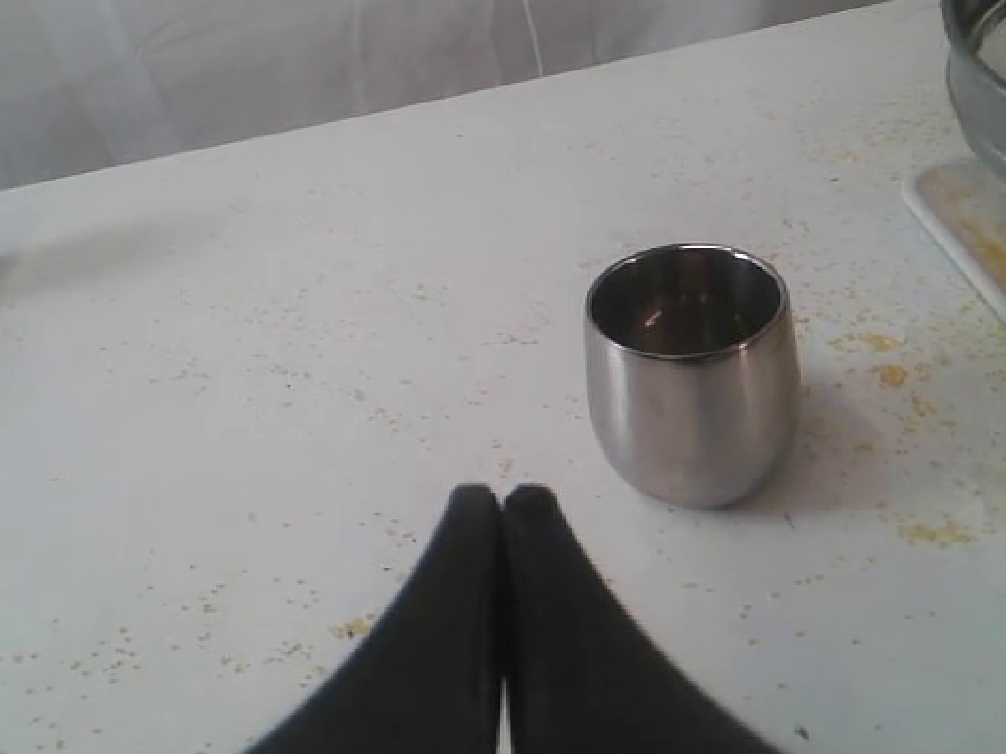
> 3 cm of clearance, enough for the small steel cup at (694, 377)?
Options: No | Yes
No
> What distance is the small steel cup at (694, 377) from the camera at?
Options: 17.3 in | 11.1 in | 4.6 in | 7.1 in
11.1 in
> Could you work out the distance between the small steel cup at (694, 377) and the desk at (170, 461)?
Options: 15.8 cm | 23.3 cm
23.3 cm
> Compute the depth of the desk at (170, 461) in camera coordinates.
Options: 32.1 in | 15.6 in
15.6 in
